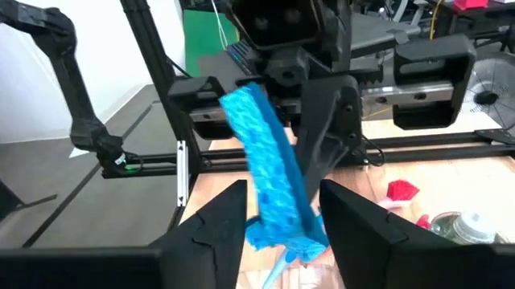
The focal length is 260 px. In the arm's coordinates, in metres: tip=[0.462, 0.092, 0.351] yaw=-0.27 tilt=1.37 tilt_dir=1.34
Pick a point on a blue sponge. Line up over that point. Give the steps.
Blue sponge: at (286, 225)
Going straight down, the gripper lands at: (287, 188)
Error right in the picture ≈ -0.002 m
Error up in the picture ≈ -0.020 m
Picture right, in the arm's axes = (cos(yaw), sin(yaw)) = (cos(-0.27), sin(-0.27)) = (0.964, -0.267)
Picture up, in the arm's axes = (-sin(yaw), cos(yaw)) = (0.267, 0.964)
Move = error right × picture right + error up × picture up = -0.002 × (0.964, -0.267) + (-0.020) × (0.267, 0.964) = (-0.007, -0.019) m
New position = tip + move = (0.462, 0.092) + (-0.007, -0.019) = (0.455, 0.073) m
Distance to move = √((-0.007)² + (-0.019)²) = 0.02025 m
Lined up to begin with (within 0.02 m)? 0.02025 ≥ 0.02, so no
